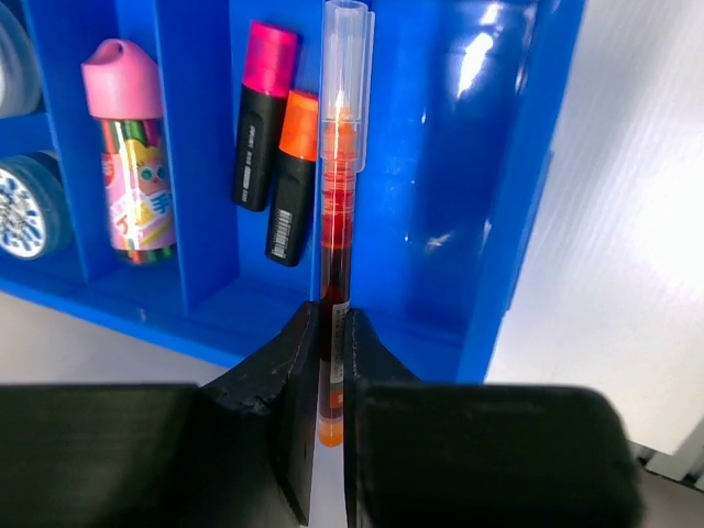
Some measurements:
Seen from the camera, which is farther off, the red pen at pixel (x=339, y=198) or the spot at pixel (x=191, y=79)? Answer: the spot at pixel (x=191, y=79)
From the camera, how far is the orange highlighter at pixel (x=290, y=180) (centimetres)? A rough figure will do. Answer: about 25 cm
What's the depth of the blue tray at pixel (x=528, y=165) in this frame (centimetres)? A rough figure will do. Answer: about 15 cm
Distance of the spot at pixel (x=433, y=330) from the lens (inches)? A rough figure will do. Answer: about 11 in
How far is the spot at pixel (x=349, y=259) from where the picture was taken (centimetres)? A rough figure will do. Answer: about 13 cm
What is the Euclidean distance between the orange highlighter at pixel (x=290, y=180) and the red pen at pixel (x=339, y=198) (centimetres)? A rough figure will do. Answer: about 13 cm
